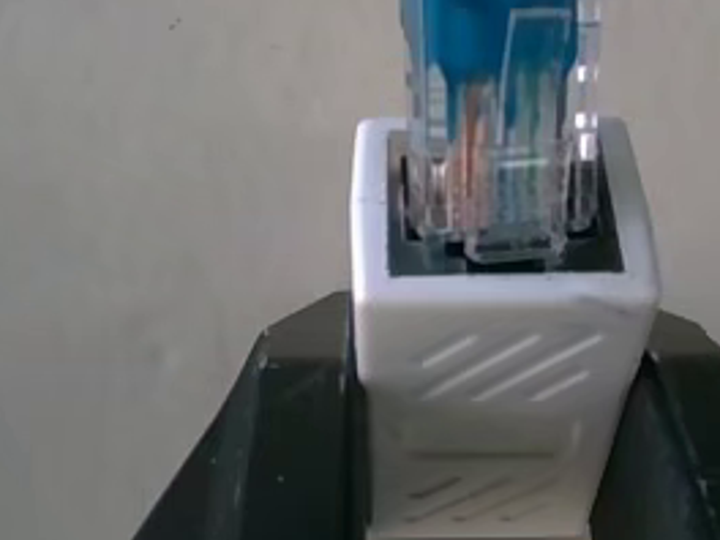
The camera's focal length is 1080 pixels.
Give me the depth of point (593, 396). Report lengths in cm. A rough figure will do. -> Close to 8 centimetres.
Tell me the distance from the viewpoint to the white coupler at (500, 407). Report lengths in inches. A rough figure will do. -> Depth: 3 inches.
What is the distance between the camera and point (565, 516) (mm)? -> Roughly 90 millimetres from the viewpoint.
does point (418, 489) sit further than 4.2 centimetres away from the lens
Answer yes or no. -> Yes.
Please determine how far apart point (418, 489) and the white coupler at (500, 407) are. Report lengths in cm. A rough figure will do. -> ~1 centimetre
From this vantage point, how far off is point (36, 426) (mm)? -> I'd say 98 millimetres.
